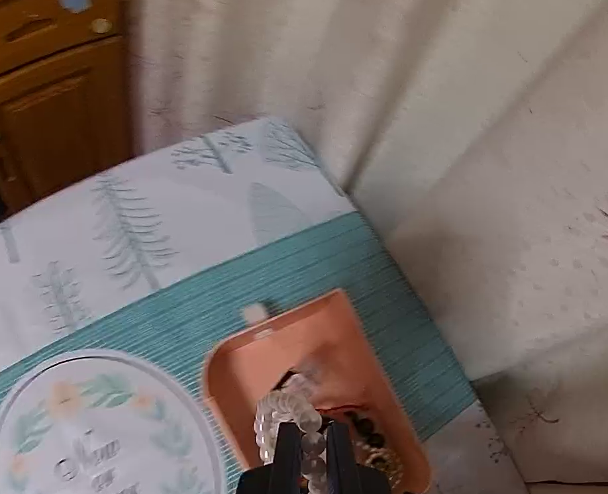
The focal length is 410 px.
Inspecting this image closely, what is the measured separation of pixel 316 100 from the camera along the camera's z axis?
430 mm

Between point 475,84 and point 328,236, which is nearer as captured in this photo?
point 475,84

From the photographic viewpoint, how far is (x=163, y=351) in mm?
311

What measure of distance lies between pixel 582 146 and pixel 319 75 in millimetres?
284

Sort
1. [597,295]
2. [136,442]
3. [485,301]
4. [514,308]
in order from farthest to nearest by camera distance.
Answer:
[485,301] > [514,308] > [136,442] > [597,295]

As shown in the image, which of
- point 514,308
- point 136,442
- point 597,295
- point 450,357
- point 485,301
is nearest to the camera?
point 597,295

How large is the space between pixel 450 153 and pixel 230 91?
12.29 inches

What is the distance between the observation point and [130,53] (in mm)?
704

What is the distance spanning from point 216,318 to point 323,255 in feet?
0.40

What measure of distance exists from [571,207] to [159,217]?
33.5 centimetres

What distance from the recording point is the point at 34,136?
713 mm

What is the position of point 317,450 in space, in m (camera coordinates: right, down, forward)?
(0.004, 0.061, 0.112)

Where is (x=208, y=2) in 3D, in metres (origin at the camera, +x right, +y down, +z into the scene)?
(-0.103, -0.282, 0.393)

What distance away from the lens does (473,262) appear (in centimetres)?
31.5

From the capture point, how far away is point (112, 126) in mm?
841

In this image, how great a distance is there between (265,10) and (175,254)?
298 millimetres

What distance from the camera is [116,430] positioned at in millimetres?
270

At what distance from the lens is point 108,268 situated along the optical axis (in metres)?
0.33

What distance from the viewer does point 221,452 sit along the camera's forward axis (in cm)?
28.4

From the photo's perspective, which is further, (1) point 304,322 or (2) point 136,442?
(1) point 304,322

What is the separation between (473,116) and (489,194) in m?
0.08

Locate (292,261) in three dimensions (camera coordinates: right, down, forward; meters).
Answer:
(-0.011, 0.014, 0.381)
